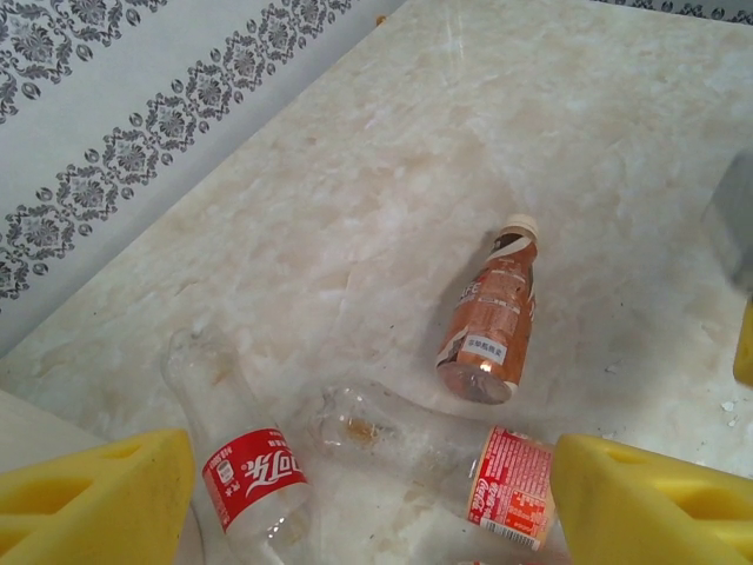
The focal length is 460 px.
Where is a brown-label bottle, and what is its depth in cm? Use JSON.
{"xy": [485, 346], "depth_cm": 30.5}
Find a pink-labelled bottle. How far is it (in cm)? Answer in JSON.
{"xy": [260, 491], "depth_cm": 29.3}
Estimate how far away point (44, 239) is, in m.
0.475
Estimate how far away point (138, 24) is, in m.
0.453
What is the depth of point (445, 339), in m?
0.336
